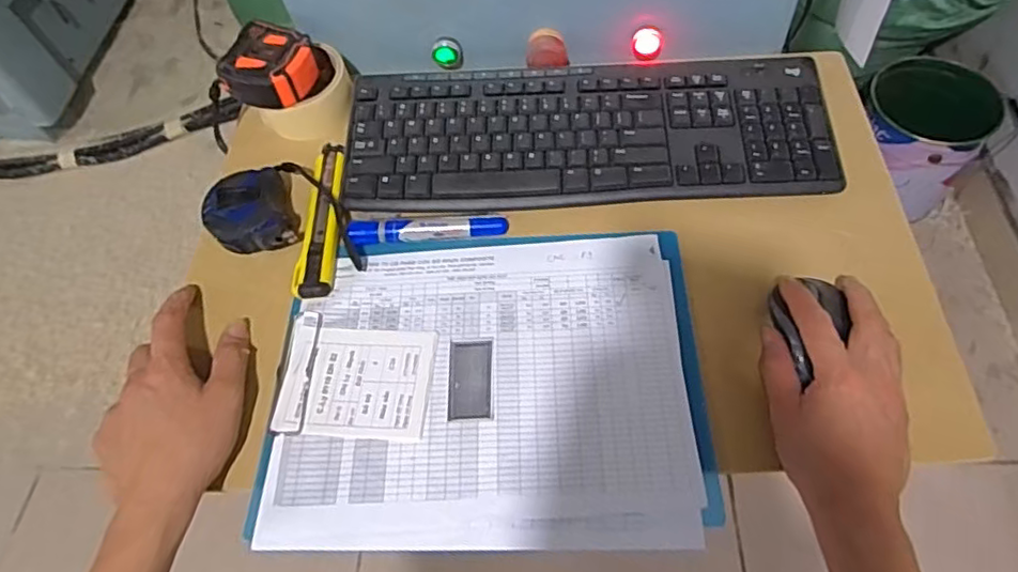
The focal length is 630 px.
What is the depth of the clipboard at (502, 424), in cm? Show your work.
Opposite edges: (249, 505), (724, 505)
Actual size across the view ≈ 35.7 cm
Apparent size = 724 − 249 = 475 px
Distance from the camera = focal length × actual size / apparent size = 630 × 35.7 / 475 = 47.3 cm
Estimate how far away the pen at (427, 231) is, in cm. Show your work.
Opposite edges: (346, 235), (509, 226)
Actual size across the view ≈ 13.8 cm
Apparent size = √((509 − 346)² + (235 − 226)²) = 163 px
Distance from the camera = focal length × actual size / apparent size = 630 × 13.8 / 163 = 53.3 cm
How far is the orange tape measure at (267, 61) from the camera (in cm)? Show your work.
Opposite edges: (216, 66), (331, 66)
Actual size across the view ≈ 10.4 cm
Apparent size = 331 − 216 = 115 px
Distance from the camera = focal length × actual size / apparent size = 630 × 10.4 / 115 = 57.0 cm
